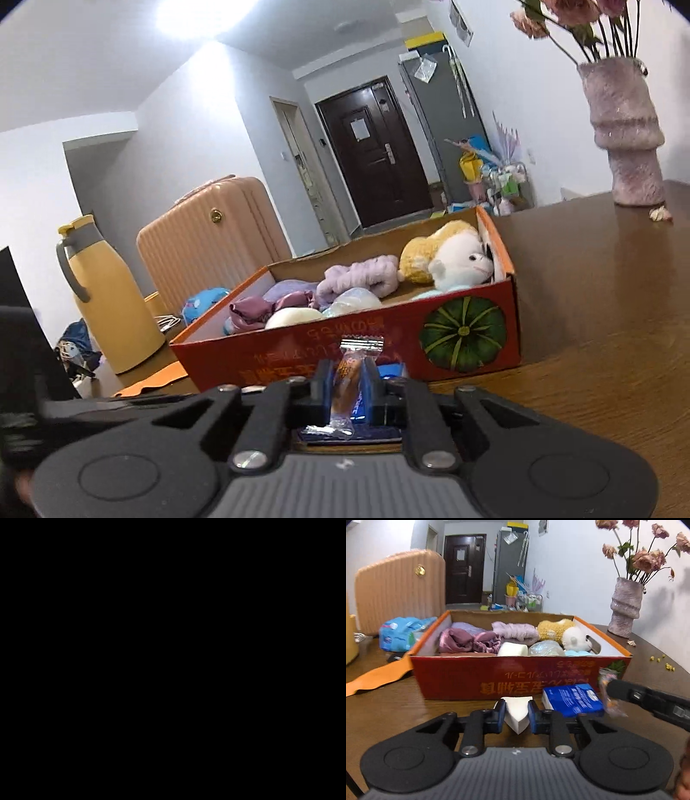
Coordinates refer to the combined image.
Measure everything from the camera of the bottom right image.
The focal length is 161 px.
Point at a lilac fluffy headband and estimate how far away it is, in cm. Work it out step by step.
Pixel: (516, 631)
Edges: (491, 625), (538, 637)
Apparent size = √((538 − 491)² + (637 − 625)²) = 49 px
Actual size ≈ 10.7 cm
Distance from the camera = focal length × actual size / apparent size = 161 × 10.7 / 49 = 35.2 cm
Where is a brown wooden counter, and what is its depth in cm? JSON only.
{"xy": [400, 710], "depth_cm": 16.9}
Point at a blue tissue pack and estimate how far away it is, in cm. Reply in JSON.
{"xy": [572, 700], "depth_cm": 18.7}
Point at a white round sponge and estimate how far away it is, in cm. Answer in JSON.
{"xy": [513, 649], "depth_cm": 21.1}
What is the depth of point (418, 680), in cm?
17.3
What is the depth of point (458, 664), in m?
0.170
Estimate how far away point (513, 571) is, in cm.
254.0
